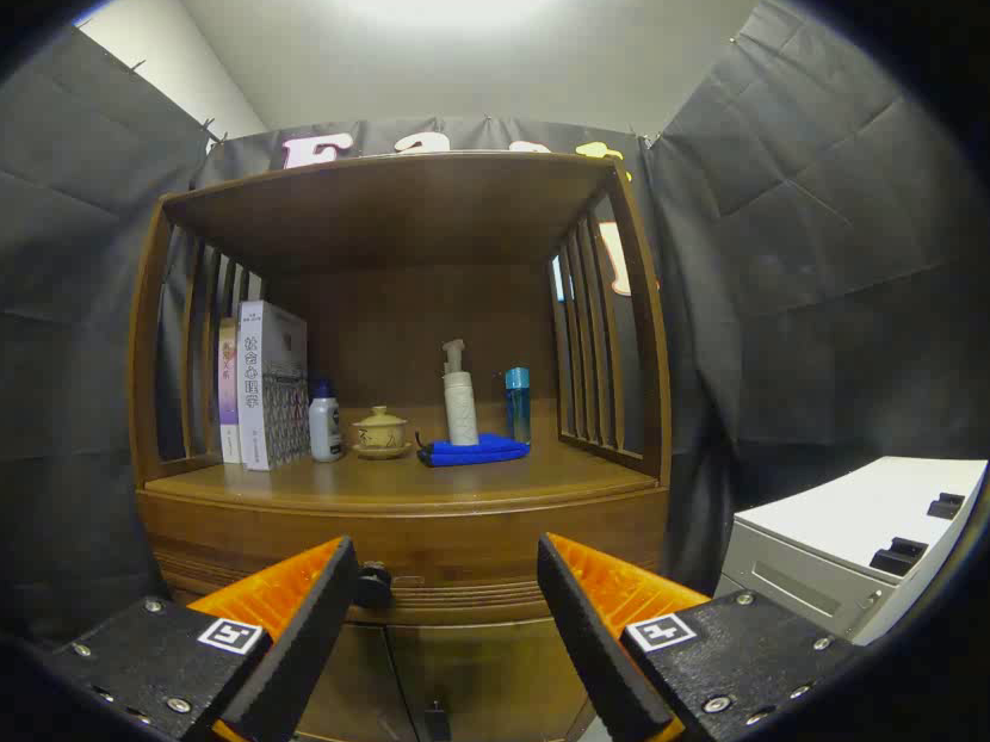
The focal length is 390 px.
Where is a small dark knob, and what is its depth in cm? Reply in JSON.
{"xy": [372, 585], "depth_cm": 28.6}
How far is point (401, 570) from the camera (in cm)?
32.1
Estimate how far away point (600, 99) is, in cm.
164.1
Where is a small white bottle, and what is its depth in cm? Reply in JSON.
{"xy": [325, 439], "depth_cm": 58.6}
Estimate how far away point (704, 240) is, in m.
1.04
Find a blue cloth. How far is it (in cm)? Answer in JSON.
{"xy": [495, 447], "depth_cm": 56.0}
